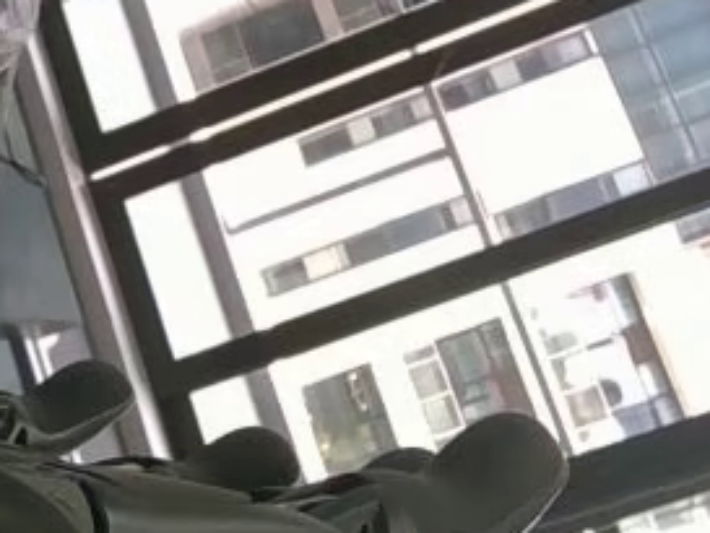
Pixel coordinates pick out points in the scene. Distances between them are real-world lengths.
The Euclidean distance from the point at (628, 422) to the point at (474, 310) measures 0.41 meters.
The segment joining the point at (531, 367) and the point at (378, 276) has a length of 0.41 meters.
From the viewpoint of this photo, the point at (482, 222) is 2.66 meters away.
